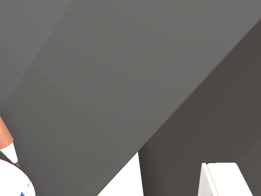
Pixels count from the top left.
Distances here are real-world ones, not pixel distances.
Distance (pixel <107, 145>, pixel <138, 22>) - 4.2 inches
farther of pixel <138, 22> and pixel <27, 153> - pixel <27, 153>
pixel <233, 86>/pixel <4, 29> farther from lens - pixel <233, 86>
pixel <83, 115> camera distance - 9.0 inches
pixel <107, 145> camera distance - 9.5 inches
